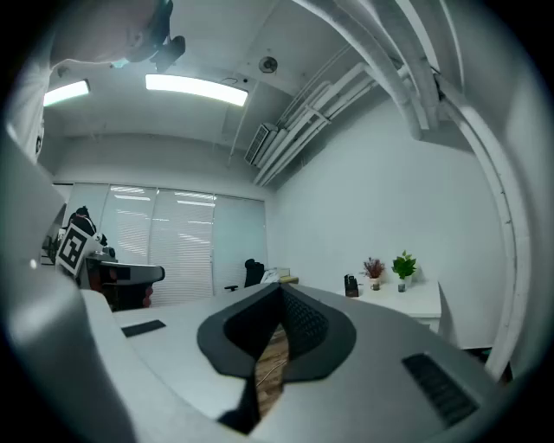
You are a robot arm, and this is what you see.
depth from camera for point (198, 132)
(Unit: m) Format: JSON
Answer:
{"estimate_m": 2.149}
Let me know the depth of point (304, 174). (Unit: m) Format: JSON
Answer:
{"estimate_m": 2.224}
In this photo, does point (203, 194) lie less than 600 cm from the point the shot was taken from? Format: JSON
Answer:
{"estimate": true}
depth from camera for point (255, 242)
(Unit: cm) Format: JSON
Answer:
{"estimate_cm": 259.8}
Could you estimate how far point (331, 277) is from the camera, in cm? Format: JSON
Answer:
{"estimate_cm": 155.1}
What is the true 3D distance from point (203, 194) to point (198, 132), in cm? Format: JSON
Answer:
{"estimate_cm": 132.7}
